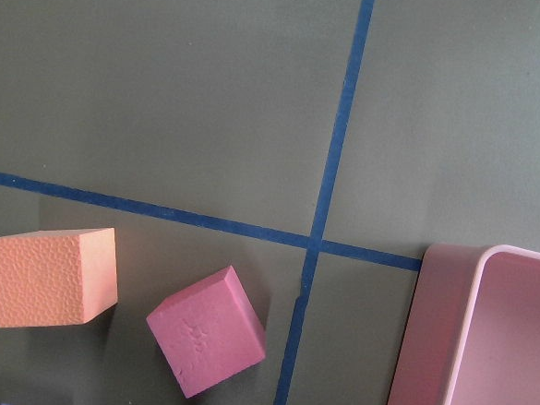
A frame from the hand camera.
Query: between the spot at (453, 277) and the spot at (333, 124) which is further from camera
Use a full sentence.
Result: Of the pair the spot at (453, 277) and the spot at (333, 124), the one farther out is the spot at (333, 124).
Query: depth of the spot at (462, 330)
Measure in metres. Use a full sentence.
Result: The camera is separated from the spot at (462, 330) by 0.244 meters.
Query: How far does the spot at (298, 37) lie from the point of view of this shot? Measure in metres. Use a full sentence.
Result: By my estimate, the spot at (298, 37) is 0.339 meters from the camera.
